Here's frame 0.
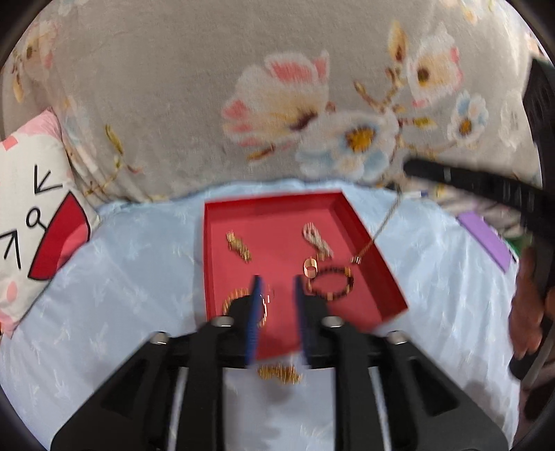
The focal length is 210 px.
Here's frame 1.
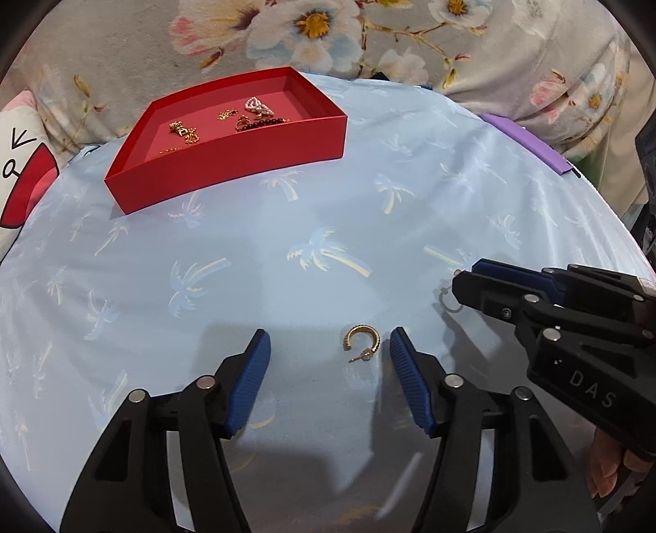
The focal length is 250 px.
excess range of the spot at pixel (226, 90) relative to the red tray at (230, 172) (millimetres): 103
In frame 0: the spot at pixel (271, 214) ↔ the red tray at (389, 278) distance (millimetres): 225
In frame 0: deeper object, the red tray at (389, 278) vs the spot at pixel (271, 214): spot at pixel (271, 214)
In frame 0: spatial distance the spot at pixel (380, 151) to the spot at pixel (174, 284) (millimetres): 467
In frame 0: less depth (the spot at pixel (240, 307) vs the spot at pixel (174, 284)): spot at pixel (240, 307)
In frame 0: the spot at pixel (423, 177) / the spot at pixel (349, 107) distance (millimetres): 266
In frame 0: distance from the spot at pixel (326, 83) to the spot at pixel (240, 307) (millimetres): 346
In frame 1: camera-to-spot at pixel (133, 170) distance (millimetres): 164
